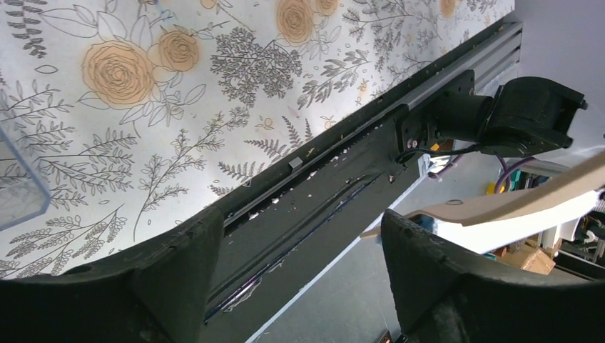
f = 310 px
camera range to pixel (545, 37)	56.1 cm
Euclidean distance pixel (409, 87) to pixel (545, 37)	37.5 cm
est. distance pixel (196, 150) to pixel (266, 271)	14.2 cm
pixel (196, 150)/pixel (290, 124) farther from lens	pixel (290, 124)
z offset pixel (266, 271) from pixel (79, 114)	12.3 cm
pixel (284, 325) depth from viewpoint	34.5 cm
